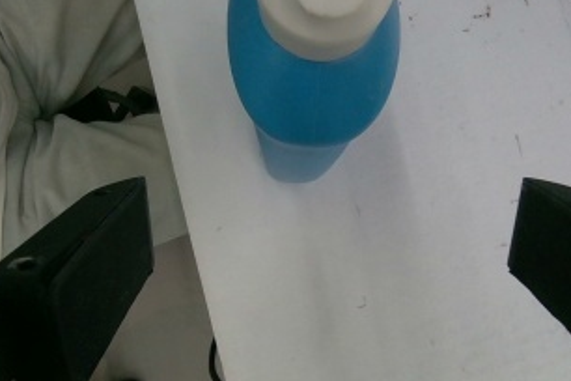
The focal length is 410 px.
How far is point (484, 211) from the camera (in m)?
0.280
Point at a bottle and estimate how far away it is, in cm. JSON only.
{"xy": [314, 14], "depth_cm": 8.6}
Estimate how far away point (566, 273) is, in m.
0.080
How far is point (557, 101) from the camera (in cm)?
28.9
